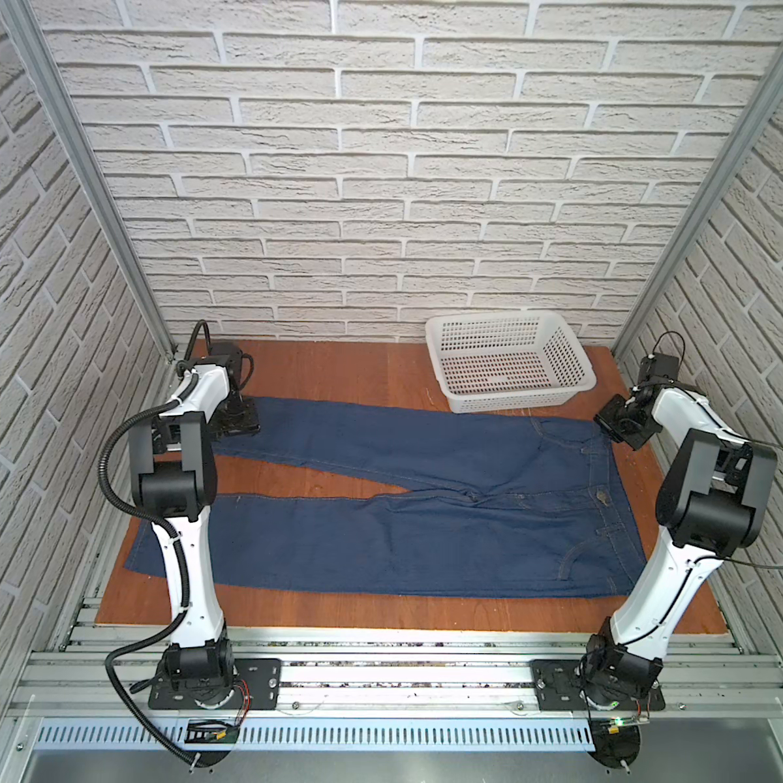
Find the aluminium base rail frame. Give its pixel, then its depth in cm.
(543, 673), 76.5 cm
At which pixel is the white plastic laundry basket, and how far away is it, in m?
(528, 359), 1.229 m
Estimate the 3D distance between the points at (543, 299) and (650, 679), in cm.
82.5
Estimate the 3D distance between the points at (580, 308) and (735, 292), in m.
0.347
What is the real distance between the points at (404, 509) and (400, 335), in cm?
49.9
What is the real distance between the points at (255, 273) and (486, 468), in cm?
68.8
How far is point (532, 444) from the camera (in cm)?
105.8
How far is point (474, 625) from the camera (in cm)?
82.1
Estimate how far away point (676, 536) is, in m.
0.572
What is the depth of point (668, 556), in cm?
59.1
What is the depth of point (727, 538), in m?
0.556
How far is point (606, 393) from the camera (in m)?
1.173
